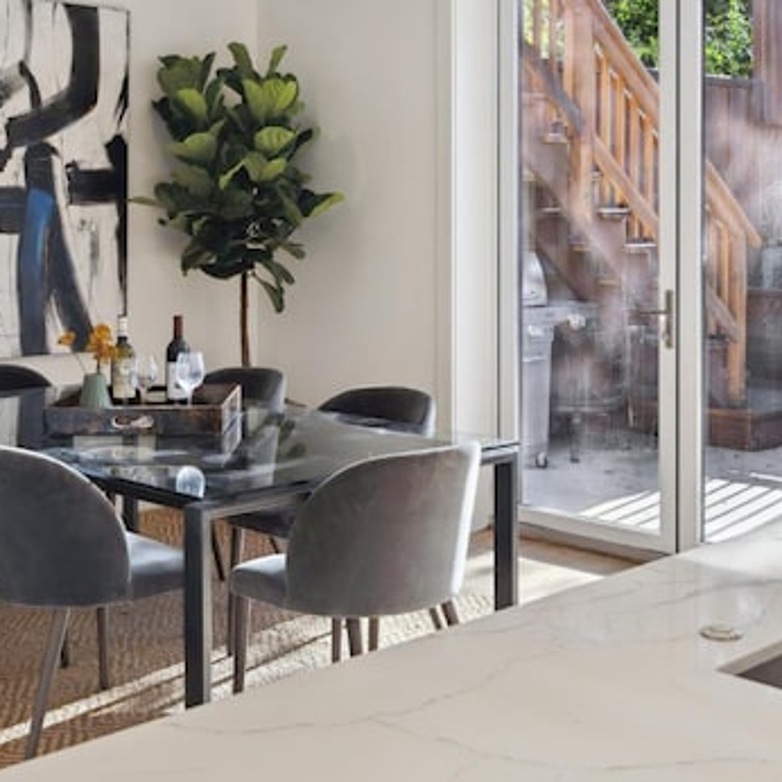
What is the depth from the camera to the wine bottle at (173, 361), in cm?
434.4
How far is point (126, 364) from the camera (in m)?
4.422
